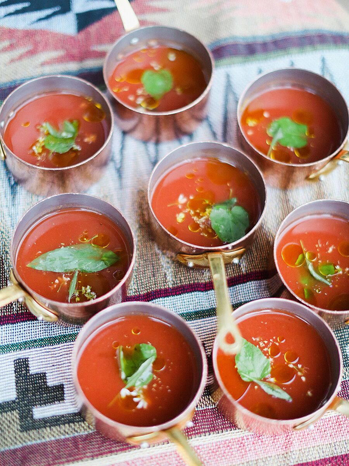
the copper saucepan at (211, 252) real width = 8 centimetres
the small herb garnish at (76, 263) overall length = 6 centimetres
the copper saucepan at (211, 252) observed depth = 53 centimetres
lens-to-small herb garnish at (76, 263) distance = 53 centimetres
